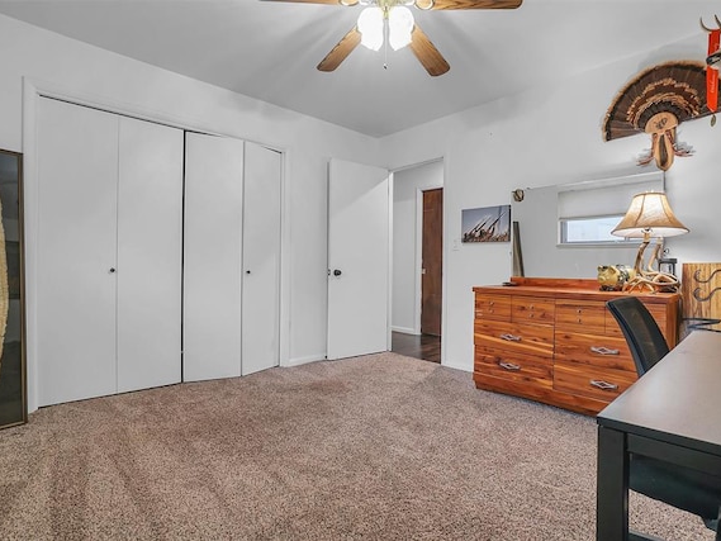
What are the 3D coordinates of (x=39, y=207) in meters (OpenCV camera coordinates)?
(-2.22, -0.44, 2.73)

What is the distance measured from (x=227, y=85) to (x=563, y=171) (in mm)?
3009

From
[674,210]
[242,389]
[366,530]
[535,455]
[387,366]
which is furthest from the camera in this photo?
[387,366]

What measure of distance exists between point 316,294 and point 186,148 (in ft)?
6.14

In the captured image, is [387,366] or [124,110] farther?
[387,366]

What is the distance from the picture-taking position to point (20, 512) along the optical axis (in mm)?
1605

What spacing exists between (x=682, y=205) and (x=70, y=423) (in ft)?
14.0

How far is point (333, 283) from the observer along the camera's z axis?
430cm

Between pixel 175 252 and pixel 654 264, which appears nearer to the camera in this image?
pixel 654 264

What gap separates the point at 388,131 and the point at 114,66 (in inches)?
108

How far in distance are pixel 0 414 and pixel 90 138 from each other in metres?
1.95

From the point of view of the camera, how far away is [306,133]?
4.17 meters

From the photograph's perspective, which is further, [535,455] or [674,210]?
[674,210]

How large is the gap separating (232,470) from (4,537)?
841mm

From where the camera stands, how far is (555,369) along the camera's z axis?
9.18 ft

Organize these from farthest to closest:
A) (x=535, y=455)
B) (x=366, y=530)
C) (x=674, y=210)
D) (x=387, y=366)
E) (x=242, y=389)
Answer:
(x=387, y=366)
(x=242, y=389)
(x=674, y=210)
(x=535, y=455)
(x=366, y=530)

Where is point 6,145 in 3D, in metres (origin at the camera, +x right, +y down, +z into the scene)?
(-2.30, -0.82, 2.56)

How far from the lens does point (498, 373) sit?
3108mm

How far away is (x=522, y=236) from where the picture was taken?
11.5 ft

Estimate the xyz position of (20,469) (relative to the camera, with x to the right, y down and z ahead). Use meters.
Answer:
(-1.68, 0.98, 1.94)

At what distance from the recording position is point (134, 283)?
314cm

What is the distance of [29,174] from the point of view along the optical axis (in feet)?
8.65

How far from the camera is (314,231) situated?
13.9 feet
